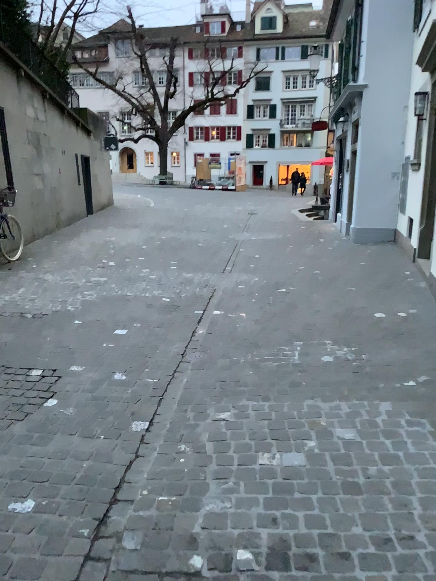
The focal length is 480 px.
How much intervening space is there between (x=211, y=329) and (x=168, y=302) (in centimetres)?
97

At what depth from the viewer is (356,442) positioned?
2371mm

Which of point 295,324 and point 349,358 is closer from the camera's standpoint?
point 349,358

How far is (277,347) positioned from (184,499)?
1.81 m

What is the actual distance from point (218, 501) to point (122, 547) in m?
0.42

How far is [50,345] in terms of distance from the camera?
12.4ft

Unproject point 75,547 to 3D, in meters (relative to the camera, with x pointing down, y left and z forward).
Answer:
(0.98, 0.53, 1.79)

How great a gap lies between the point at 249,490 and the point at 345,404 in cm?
94

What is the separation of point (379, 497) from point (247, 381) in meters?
1.28

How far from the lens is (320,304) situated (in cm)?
470

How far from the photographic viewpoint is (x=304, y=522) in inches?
73.1

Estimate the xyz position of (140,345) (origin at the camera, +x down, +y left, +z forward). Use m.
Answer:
(0.48, 0.60, 3.79)

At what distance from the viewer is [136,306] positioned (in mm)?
4812

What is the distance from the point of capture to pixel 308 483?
208cm

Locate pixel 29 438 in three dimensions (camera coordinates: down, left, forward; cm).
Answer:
(79, 97, 248)

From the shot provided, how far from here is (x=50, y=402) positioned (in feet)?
9.41

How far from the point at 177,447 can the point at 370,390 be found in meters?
1.25

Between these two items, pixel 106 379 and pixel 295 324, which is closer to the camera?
pixel 106 379

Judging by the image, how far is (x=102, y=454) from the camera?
93.1 inches

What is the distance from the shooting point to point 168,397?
9.79ft
